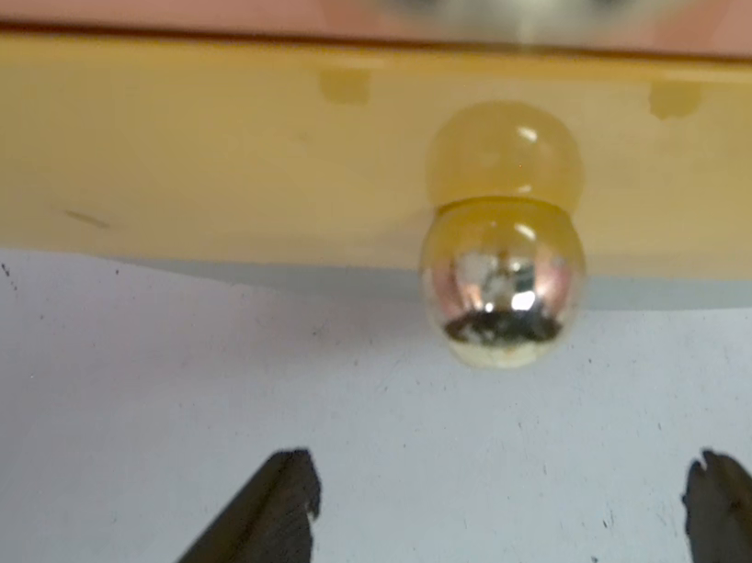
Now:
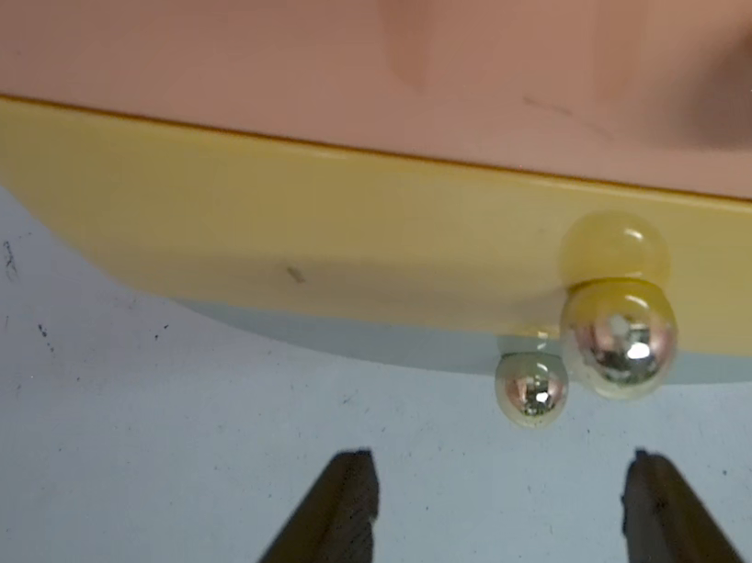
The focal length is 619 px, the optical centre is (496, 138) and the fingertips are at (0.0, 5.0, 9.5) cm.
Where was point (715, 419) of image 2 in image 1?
[746, 345]
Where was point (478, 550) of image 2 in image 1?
[461, 491]
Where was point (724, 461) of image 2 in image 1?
out of view
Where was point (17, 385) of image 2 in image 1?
out of view
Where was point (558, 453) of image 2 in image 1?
[553, 385]
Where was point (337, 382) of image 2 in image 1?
[305, 313]
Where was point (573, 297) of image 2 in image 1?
[436, 225]
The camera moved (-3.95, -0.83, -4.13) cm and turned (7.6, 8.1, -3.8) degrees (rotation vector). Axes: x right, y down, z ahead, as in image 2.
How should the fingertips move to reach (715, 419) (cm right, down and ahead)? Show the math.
In image 1: (746, 345)
Lens distortion: small
Without the rotation = (746, 345) rotated by (-7.6, -8.1, 3.8) degrees = (643, 443)
Disparity in x = 643 - 715 = -72 px
Pixels from centre = 643 - 496 = 147 px
Depth = (focal length × move right - pixels from centre × move ahead) / disparity = (619 × (-3.95) - 147 × (-4.13)) / (-72) = (-2445.05 - (-607.11)) / (-72) = -1837.94 / (-72) = 25.5 cm
Right of the camera ≈ 9.1 cm
Down from the camera ≈ 10.9 cm
From the fingertips = (right, down, depth) - fingertips = (9.1, 10.9, 25.5) - (0.0, 5.0, 9.5) = (9.1, 5.9, 16.0) cm
Is that point where the fingertips would close? no
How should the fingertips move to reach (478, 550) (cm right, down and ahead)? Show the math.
In image 1: (461, 491)
Lens distortion: small
Without the rotation = (461, 491) rotated by (-7.6, -8.1, 3.8) degrees = (335, 613)
Disparity in x = 335 - 478 = -143 px
Pixels from centre = 335 - 496 = -161 px
Depth = (focal length × move right - pixels from centre × move ahead) / disparity = (619 × (-3.95) - (-161) × (-4.13)) / (-143) = (-2445.05 - 664.93) / (-143) = -3109.98 / (-143) = 21.7 cm
Right of the camera ≈ -0.7 cm
Down from the camera ≈ 13.5 cm
From the fingertips = (right, down, depth) - fingertips = (-0.7, 13.5, 21.7) - (0.0, 5.0, 9.5) = (-0.7, 8.5, 12.2) cm
Is that point where the fingertips would close? no
